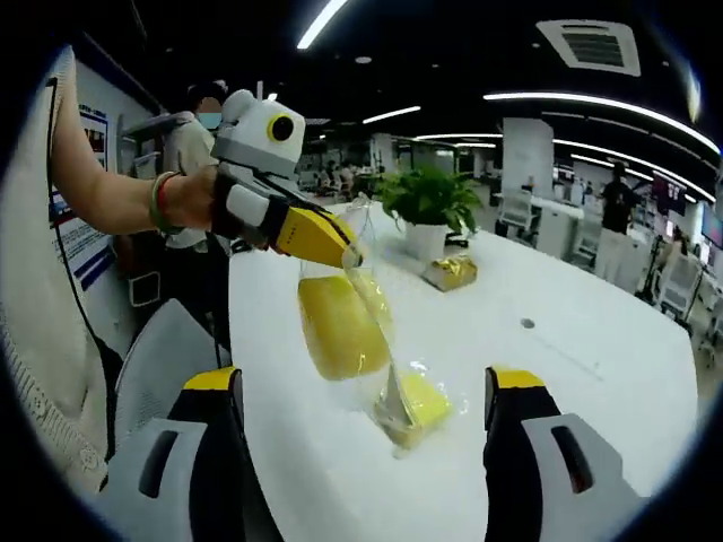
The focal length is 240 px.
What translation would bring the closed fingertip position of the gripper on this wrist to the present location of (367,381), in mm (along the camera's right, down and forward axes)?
(-4, 133, 234)

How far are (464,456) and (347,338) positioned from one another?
265 mm

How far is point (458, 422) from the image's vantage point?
0.892 ft

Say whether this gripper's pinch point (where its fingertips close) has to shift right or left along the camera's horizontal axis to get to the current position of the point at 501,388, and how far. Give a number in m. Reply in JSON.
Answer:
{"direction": "right", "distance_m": 0.044}

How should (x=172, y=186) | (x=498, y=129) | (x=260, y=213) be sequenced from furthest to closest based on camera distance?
(x=498, y=129) → (x=172, y=186) → (x=260, y=213)

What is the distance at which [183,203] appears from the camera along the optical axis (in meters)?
0.176

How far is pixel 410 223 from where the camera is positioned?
77.7 cm

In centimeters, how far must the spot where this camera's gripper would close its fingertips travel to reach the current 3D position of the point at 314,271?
7.4

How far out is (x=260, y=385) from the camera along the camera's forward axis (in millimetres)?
344

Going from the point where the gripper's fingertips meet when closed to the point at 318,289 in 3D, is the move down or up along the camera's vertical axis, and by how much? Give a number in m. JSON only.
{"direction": "up", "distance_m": 0.041}

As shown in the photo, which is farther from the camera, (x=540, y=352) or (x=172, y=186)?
(x=540, y=352)

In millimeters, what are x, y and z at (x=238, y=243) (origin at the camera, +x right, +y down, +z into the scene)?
(-566, -109, 981)

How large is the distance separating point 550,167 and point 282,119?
5498mm

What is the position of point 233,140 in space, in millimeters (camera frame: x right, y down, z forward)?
(-106, -104, 154)

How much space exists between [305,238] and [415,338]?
383 mm

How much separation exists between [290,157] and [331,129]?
6.045 metres

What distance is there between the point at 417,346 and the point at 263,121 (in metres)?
0.431

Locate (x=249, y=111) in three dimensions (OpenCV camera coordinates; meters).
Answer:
(-0.098, -0.134, 0.155)

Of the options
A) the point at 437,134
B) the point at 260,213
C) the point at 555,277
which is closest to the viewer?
the point at 260,213

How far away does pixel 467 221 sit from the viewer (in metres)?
0.752

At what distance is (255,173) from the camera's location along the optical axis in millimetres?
180

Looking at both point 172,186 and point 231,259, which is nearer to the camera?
point 172,186

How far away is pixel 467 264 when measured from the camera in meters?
0.628

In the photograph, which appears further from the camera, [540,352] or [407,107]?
[407,107]

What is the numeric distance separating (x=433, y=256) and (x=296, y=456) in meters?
0.717

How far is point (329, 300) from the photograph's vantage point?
0.145 meters

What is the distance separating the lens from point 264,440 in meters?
0.249
